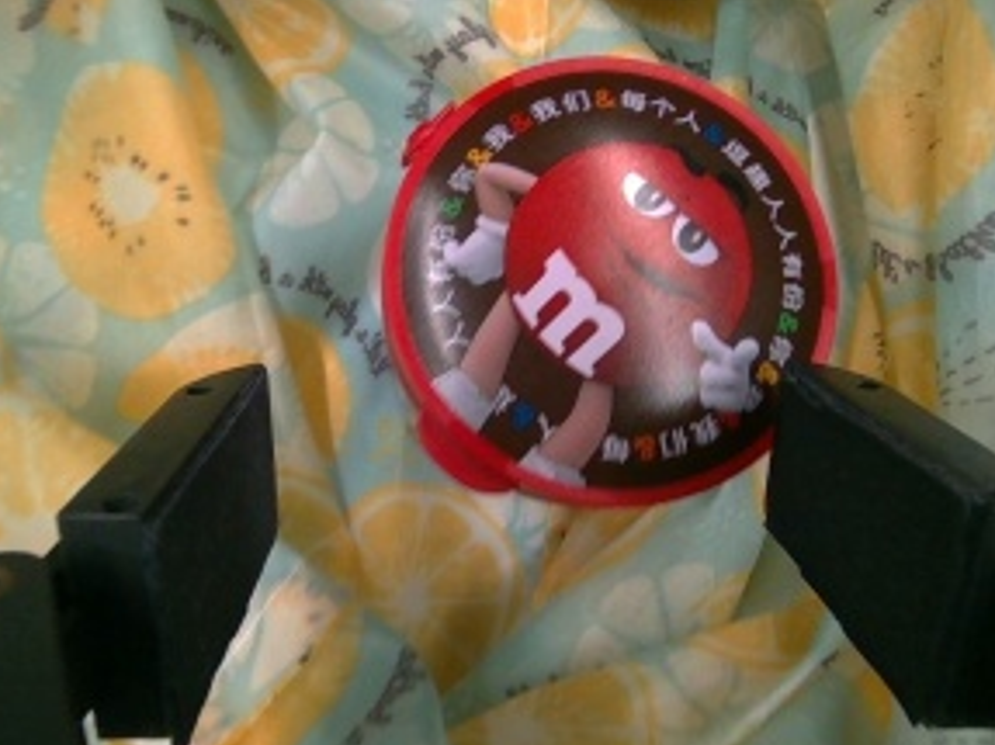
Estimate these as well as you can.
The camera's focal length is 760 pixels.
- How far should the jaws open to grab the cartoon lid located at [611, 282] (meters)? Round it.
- 0.06m.
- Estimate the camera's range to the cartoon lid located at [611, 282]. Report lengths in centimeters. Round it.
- 10cm.
